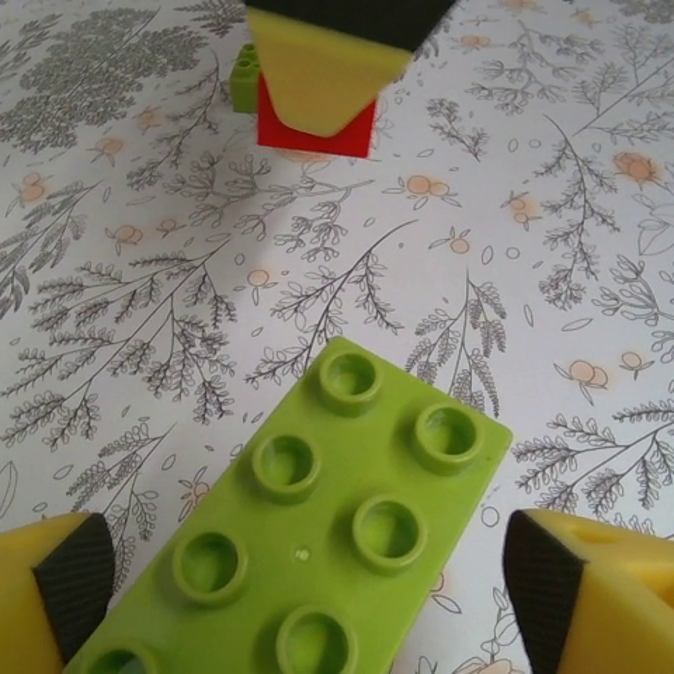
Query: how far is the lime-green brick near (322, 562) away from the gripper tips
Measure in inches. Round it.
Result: 1 inch
